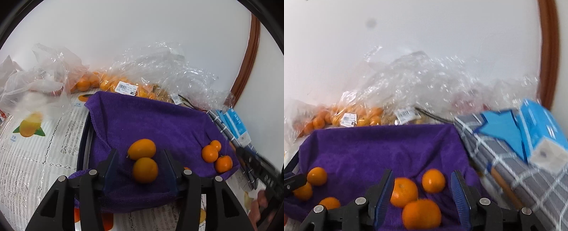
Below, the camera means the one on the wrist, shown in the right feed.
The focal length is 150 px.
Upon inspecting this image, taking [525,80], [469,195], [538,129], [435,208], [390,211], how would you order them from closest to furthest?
1. [469,195]
2. [435,208]
3. [390,211]
4. [538,129]
5. [525,80]

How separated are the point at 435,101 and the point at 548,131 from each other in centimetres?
26.1

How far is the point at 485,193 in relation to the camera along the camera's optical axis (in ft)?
0.53

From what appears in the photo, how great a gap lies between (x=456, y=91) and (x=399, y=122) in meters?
0.17

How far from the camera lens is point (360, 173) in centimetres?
21.1

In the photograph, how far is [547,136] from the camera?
0.16 meters

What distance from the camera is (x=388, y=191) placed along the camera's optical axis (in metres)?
0.09

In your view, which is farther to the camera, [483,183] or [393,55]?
[393,55]

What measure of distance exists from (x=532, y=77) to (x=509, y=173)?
0.44 metres

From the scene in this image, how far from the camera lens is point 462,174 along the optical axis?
0.17 meters

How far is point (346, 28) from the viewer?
1.130 feet

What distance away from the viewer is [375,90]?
387 mm

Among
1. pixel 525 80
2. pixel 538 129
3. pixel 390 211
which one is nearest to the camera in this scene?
pixel 390 211

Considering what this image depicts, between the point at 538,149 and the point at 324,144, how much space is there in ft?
1.37

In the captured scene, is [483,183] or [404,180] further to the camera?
[483,183]

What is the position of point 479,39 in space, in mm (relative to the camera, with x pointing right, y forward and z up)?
(159, 378, 234)

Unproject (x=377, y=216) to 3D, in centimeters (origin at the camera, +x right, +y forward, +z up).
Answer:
(-2.6, 6.1, -5.3)

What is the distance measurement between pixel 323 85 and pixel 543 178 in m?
0.63

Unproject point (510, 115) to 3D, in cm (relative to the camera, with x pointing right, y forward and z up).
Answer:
(19.9, 30.4, 0.6)

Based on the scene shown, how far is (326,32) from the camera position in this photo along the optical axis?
13.26 inches

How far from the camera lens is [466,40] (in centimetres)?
38.1

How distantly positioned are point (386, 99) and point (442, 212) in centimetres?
30.4

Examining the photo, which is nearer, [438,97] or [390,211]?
[390,211]
